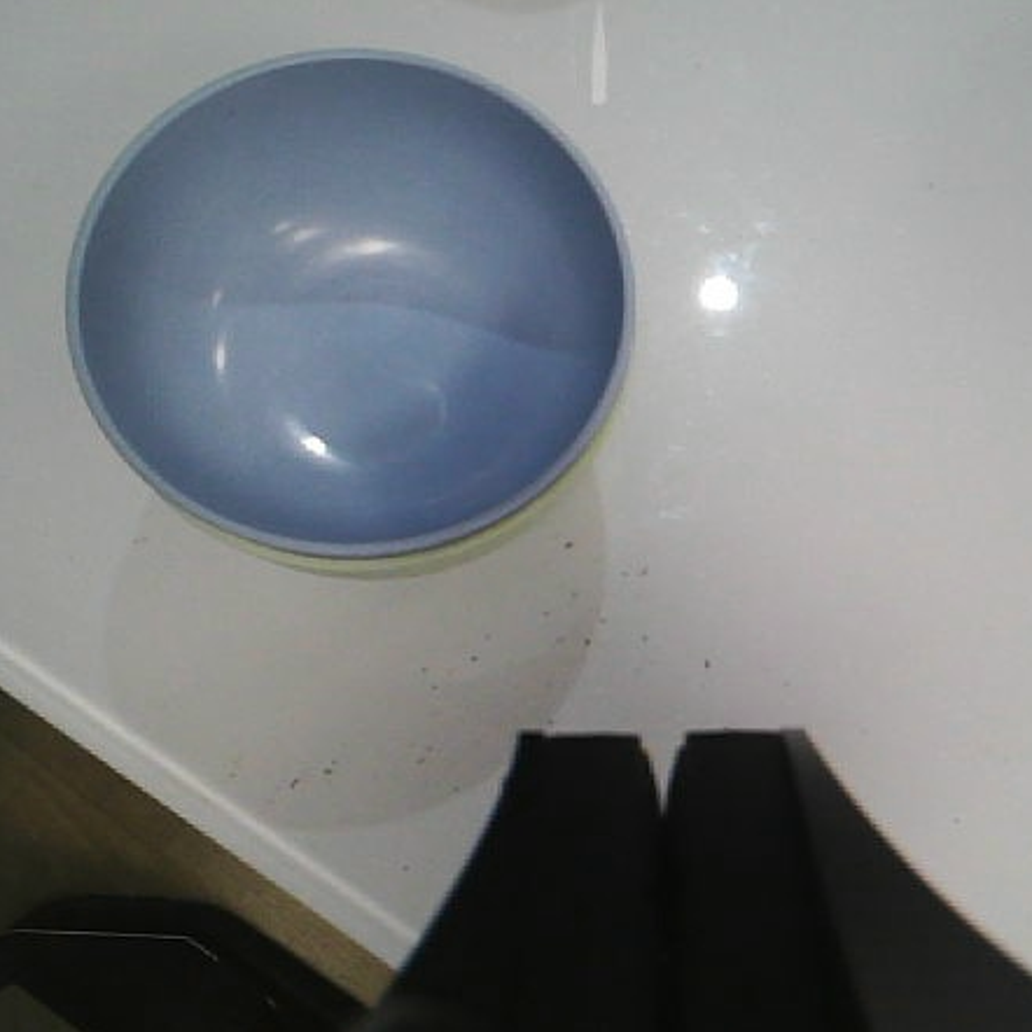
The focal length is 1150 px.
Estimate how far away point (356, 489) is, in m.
0.327
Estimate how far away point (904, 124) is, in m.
0.400
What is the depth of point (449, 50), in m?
0.405
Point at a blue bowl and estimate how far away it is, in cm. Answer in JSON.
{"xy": [351, 269], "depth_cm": 34.1}
